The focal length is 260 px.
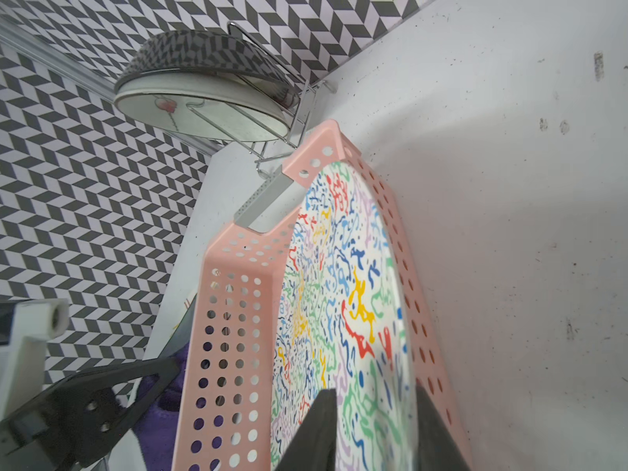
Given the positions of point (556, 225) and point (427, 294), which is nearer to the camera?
point (556, 225)

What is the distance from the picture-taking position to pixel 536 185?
0.504 feet

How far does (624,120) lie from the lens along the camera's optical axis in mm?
131

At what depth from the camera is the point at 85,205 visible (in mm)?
653

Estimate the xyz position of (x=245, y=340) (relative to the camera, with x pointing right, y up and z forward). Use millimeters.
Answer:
(-69, -104, 286)

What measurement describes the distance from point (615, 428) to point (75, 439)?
375 millimetres

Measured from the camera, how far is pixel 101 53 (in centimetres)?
57.6

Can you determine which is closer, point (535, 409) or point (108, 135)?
point (535, 409)

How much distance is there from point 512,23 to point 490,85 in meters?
0.05

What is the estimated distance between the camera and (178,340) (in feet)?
1.51

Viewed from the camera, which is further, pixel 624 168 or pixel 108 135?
pixel 108 135

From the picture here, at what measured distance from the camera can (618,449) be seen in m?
0.10

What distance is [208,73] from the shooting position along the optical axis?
0.922 ft

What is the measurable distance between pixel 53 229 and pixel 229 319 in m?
0.57

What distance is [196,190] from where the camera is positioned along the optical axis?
2.590 feet

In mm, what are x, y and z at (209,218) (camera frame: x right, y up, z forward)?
(-230, 35, 632)

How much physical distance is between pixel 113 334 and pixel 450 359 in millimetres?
760

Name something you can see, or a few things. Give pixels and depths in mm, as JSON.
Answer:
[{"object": "bench", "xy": [548, 244], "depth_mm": 139}, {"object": "pink perforated basket", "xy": [234, 309], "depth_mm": 295}, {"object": "squiggle-patterned plate", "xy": [349, 293], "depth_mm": 127}]
